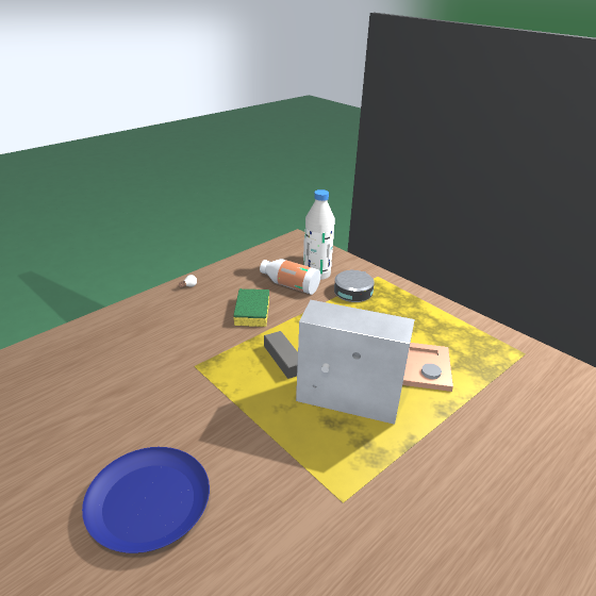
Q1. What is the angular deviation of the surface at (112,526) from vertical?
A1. Approx. 88°

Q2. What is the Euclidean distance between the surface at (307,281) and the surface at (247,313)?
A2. Approx. 6.2in

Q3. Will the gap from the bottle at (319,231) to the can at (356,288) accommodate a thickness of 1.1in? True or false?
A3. True

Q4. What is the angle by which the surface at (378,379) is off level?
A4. Approx. 90°

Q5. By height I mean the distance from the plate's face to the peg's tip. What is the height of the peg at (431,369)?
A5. Approx. 0.3in

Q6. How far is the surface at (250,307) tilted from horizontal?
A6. Approx. 0°

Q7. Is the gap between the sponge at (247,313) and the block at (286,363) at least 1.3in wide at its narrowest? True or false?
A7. True

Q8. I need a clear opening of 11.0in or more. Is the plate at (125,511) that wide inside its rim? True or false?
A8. False

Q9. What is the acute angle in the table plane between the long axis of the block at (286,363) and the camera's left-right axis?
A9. Approx. 63°

